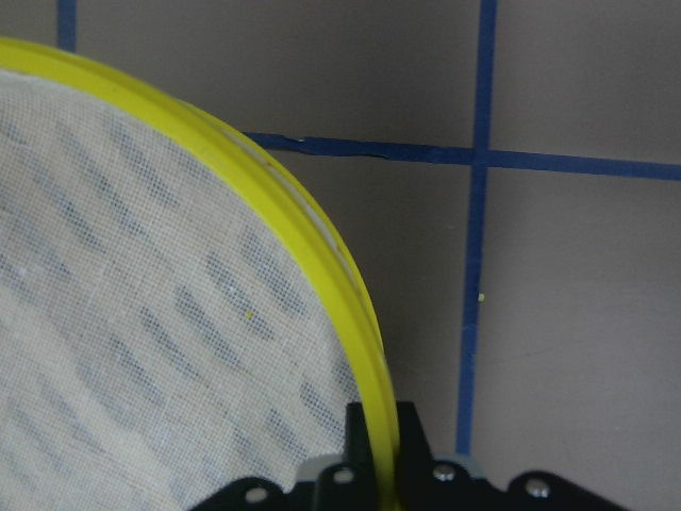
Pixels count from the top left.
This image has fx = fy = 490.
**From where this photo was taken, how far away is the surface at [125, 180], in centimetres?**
14.9 centimetres

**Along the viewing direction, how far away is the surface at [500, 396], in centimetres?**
31.2 centimetres

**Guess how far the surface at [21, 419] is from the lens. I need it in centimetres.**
17.1 centimetres

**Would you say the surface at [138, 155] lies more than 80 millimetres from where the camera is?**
yes

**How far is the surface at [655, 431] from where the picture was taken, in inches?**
12.7 inches

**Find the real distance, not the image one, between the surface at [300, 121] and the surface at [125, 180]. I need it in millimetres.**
152 millimetres

